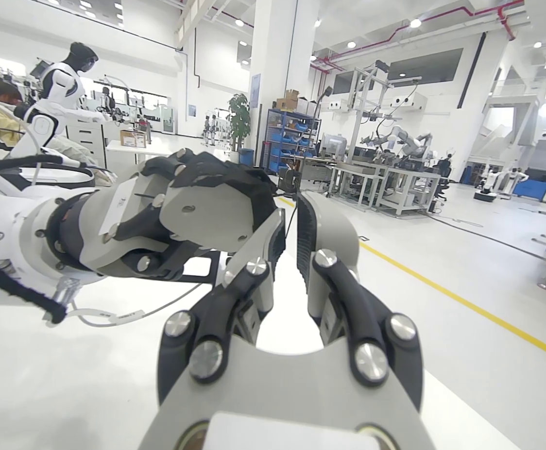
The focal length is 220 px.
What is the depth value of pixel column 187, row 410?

6cm

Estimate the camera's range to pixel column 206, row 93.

621cm

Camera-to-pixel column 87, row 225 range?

12cm

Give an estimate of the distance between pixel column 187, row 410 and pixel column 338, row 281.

5cm

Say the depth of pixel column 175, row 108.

619cm

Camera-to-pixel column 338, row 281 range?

8cm

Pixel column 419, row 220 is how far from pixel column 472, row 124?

346cm

